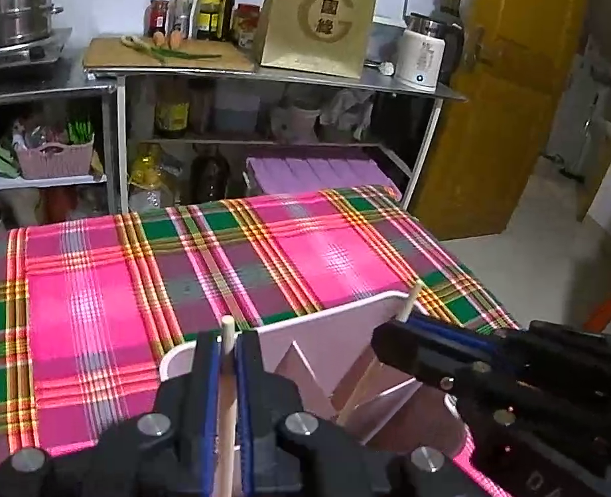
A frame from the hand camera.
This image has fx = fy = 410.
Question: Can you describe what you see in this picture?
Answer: Your black gripper jaws are over a pale divided container with thin sticks on a bright plaid tablecloth, with metal kitchen shelves and a yellow-brown door behind.

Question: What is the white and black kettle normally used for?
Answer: Boiling water.

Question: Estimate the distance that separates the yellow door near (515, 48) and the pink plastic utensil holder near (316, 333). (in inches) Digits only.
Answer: 64.4

